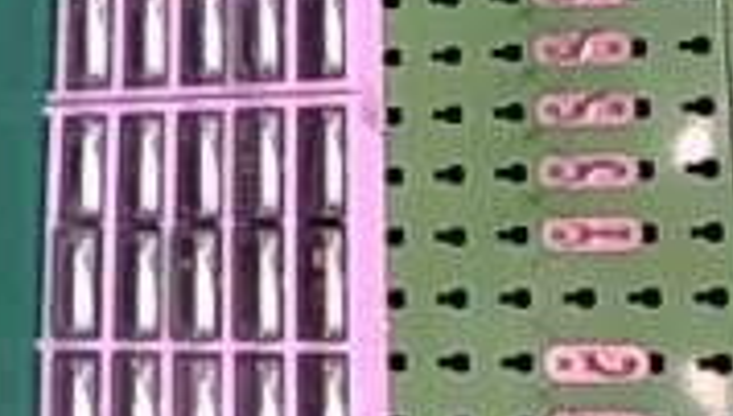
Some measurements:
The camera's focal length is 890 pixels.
- Please tell me the depth of point column 207, row 72 as seen from the camera. Answer in centimetres.
- 60.1 centimetres
- Where along the depth axis is point column 39, row 146, counting from the camera, in centimetres?
- 60.9 centimetres
- Am I right that point column 475, row 14 is closer to the camera than point column 352, row 245, or not?
- no
- How long would a straight line from point column 352, row 245 to point column 302, row 154 be, in centimetres?
- 6.8 centimetres
- distance from camera to point column 302, row 154, in centimetres?
- 58.8 centimetres
- So is point column 693, row 76 further from the camera than 200 centimetres, would you say?
- no
- What's the z-distance of point column 562, row 393 from the camera, in centimetres?
- 70.7 centimetres
